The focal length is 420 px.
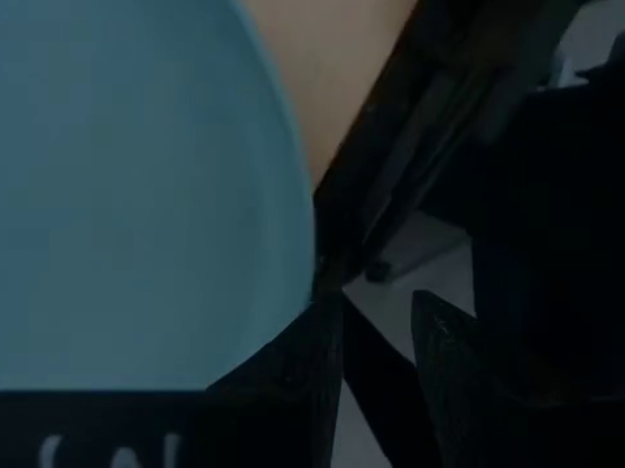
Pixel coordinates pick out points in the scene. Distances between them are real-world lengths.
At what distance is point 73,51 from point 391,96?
0.078 meters

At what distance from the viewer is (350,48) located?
4.48 inches

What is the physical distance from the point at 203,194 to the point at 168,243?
0.016m

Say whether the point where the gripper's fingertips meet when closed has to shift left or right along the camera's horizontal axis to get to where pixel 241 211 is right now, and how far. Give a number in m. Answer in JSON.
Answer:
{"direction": "left", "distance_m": 0.037}

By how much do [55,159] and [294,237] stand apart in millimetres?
60

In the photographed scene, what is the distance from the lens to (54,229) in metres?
0.107

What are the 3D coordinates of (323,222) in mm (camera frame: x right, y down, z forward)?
(3, -3, 124)

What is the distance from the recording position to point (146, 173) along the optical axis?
10.8 centimetres

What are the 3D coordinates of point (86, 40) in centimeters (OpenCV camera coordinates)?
(-5.1, -4.4, 9.9)

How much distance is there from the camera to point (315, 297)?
12.5cm

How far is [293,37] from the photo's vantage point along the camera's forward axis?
11.0cm

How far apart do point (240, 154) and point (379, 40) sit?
49mm

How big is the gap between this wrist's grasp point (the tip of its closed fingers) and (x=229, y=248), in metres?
0.044

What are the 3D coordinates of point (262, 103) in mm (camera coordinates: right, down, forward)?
(-12, -33, 108)

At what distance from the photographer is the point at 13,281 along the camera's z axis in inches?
4.21

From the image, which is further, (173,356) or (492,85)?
(173,356)

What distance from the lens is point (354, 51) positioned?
0.374 feet

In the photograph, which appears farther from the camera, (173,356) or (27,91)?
(173,356)

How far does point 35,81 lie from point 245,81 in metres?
0.046

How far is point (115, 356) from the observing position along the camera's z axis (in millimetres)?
116

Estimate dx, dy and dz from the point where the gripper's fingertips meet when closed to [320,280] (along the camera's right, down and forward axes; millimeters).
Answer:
(-16, -6, 18)

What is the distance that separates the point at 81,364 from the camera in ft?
0.377

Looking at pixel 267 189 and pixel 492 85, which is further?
pixel 267 189

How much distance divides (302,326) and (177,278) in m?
0.048
